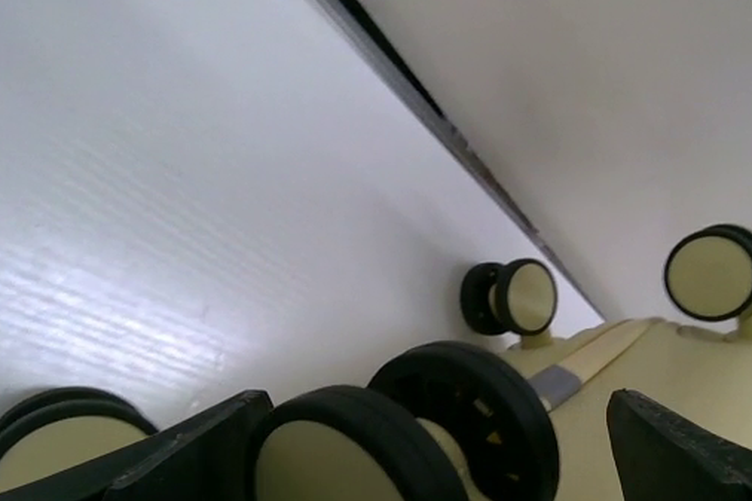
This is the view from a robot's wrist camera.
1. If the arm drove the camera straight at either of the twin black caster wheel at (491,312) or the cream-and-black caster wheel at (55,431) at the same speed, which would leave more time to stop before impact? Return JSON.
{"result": "the twin black caster wheel"}
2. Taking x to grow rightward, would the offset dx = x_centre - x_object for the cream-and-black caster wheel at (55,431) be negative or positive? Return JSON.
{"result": "positive"}
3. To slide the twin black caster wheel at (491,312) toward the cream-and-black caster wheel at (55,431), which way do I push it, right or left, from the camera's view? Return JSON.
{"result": "left"}
